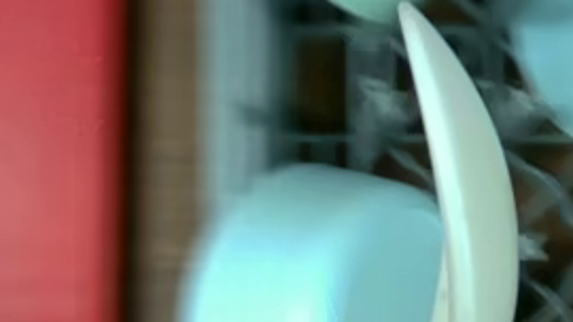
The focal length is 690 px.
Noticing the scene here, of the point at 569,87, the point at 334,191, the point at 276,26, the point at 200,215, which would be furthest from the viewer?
the point at 200,215

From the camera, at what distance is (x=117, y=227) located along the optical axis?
1.163 feet

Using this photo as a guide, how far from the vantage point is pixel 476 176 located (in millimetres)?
81

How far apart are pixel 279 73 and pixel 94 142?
9.9 cm

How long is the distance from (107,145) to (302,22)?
112 millimetres

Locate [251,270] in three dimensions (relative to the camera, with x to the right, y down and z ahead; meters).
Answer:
(-0.011, 0.036, 0.227)

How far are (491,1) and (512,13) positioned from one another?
1.4cm

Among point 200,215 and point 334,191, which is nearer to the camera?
point 334,191

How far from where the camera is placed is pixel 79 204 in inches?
14.13

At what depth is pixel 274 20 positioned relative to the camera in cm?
30.4

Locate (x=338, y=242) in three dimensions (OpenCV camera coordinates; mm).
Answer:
(17, 26, 220)

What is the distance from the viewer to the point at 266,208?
24.0 centimetres

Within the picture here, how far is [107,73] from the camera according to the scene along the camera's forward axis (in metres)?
0.365

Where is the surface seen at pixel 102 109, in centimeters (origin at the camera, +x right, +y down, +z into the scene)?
(-8.6, -2.4, 36.3)

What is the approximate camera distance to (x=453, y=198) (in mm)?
81

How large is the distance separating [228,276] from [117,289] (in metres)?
0.139

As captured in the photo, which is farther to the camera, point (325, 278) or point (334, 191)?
point (334, 191)

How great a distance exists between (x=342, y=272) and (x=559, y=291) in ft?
0.502

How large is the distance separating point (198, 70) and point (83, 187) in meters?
0.080

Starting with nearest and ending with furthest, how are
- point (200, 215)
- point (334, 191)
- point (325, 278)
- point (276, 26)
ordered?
point (325, 278)
point (334, 191)
point (276, 26)
point (200, 215)

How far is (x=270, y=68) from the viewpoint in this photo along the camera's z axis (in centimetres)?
31.2

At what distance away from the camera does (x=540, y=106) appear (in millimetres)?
312
